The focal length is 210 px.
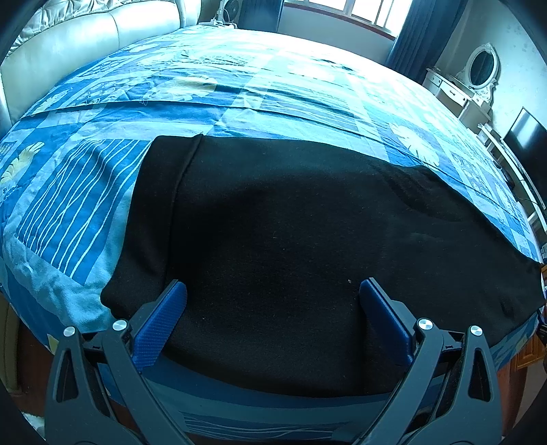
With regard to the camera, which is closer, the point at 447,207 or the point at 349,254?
the point at 349,254

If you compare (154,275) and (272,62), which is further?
(272,62)

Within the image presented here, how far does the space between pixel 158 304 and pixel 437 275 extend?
179 millimetres

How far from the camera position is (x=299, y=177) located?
134mm

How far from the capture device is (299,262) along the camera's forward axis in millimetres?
111

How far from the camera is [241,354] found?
8.6cm

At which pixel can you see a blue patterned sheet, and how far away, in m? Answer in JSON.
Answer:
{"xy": [239, 89], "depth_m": 0.287}

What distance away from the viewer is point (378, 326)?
0.270ft

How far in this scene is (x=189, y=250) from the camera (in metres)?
0.110

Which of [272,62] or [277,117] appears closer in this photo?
[277,117]

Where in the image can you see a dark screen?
(527,136)

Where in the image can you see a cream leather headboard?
[89, 45]

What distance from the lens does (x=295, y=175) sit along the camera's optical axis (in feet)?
0.439

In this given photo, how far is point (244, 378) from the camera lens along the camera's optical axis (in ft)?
0.265

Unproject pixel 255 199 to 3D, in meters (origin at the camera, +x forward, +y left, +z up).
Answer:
(0.121, 0.010, 0.012)

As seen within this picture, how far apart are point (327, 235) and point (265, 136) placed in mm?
144

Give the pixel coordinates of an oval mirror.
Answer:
(475, 75)

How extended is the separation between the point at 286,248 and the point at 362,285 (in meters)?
0.048

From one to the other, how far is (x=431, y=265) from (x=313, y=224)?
103 millimetres

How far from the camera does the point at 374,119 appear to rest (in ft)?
1.016

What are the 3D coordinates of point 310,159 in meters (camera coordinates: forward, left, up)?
(0.152, -0.028, 0.046)
